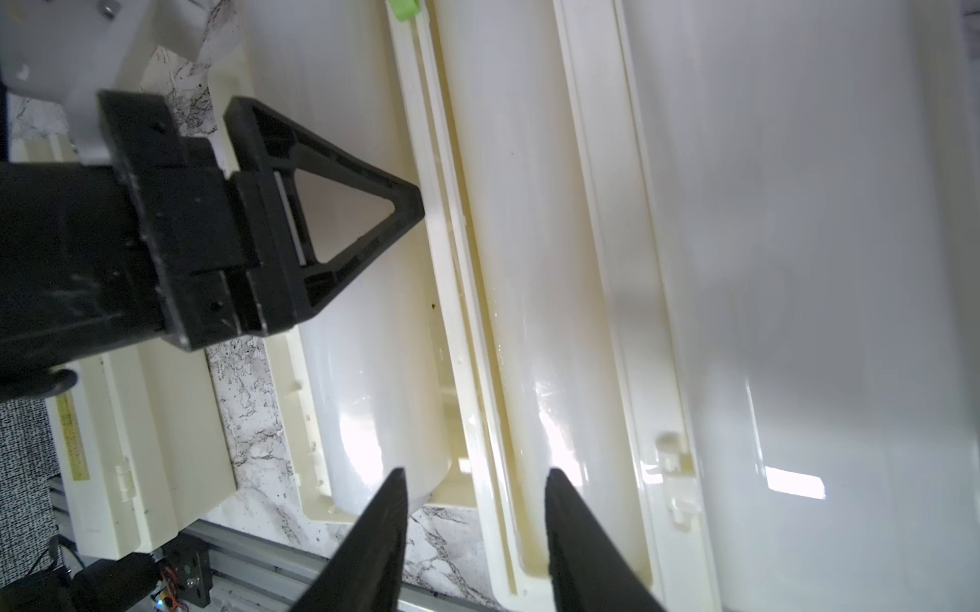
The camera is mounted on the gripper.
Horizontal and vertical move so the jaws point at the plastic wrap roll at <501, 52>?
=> Shift it 0.8 centimetres right and 11.1 centimetres up.
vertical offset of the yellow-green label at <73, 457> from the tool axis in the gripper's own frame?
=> You'd move 15.7 centimetres down.
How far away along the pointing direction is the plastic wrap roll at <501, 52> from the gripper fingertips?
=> 11.5 centimetres forward.
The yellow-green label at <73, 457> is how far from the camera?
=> 29.3 centimetres from the camera.
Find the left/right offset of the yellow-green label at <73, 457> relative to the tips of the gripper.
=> 34.9 centimetres left or so.
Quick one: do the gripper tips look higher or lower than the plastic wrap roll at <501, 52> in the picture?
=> In the picture, the gripper tips appear lower than the plastic wrap roll at <501, 52>.
